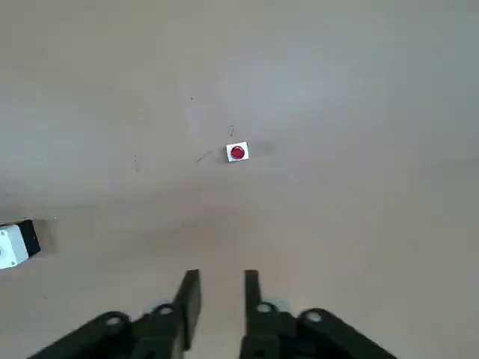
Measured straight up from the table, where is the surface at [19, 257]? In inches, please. 2.5 inches
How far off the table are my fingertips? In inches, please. 16.7 inches
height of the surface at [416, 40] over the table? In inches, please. 0.0 inches
